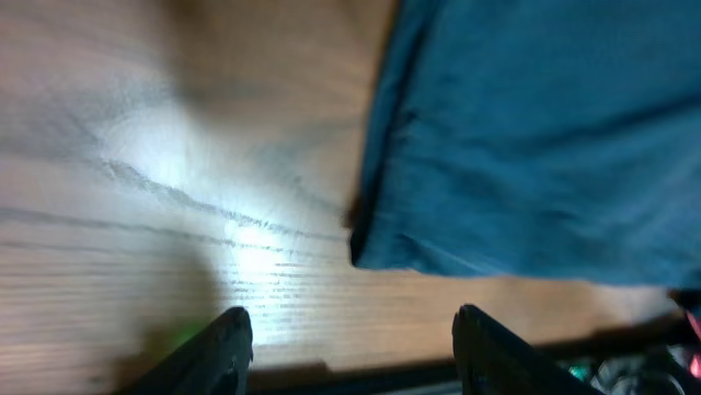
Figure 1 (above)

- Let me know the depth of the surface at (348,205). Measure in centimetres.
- 21.1 centimeters.
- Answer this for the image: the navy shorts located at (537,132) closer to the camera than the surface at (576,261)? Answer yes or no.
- Yes
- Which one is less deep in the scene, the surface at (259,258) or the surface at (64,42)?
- The surface at (64,42), by the look of it.
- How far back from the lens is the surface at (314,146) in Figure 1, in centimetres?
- I'd say 18.8 centimeters.
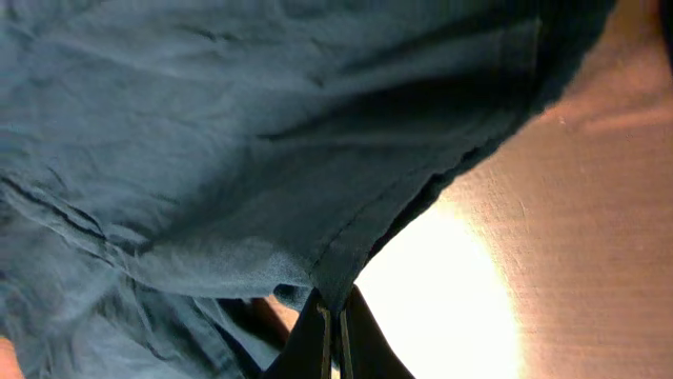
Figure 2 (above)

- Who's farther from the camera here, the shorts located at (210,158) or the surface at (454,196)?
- The shorts located at (210,158), it's more distant.
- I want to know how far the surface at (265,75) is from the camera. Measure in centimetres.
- That's 20.1 centimeters.
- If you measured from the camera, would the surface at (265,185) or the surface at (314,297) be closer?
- Pretty sure it's the surface at (314,297).
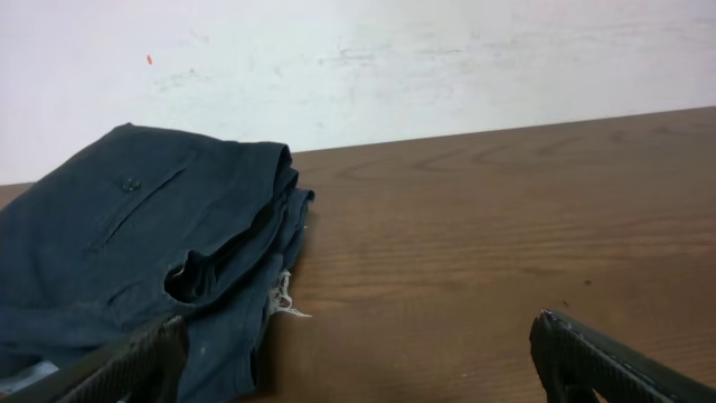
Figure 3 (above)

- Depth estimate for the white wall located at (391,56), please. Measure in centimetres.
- Looks like 54.6 centimeters.
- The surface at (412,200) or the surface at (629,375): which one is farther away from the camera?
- The surface at (412,200) is further away.
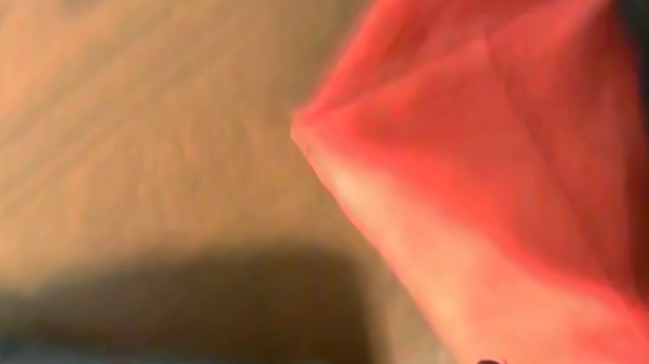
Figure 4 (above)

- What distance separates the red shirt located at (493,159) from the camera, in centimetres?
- Estimated at 13.5 centimeters.
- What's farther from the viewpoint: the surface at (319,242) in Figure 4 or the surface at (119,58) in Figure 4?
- The surface at (119,58) in Figure 4, I'd say.
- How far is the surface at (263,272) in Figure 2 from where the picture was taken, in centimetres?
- It's 20.0 centimeters away.
